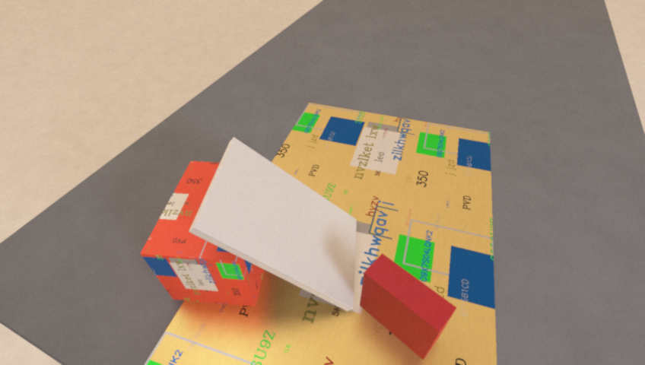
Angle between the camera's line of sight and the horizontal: 46°
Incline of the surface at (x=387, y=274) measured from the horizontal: 0°
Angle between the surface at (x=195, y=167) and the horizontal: 0°
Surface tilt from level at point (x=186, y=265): 90°
